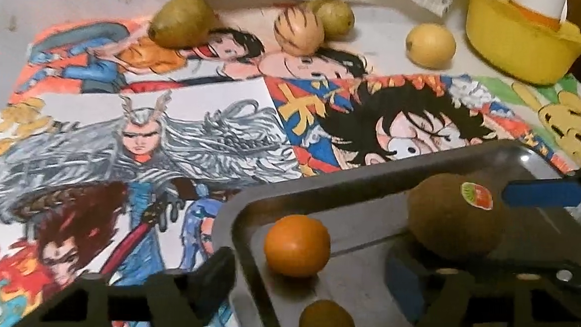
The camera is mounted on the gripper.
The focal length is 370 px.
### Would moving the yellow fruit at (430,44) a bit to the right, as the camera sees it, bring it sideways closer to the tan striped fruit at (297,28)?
no

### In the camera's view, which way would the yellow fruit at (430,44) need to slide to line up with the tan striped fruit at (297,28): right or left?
left

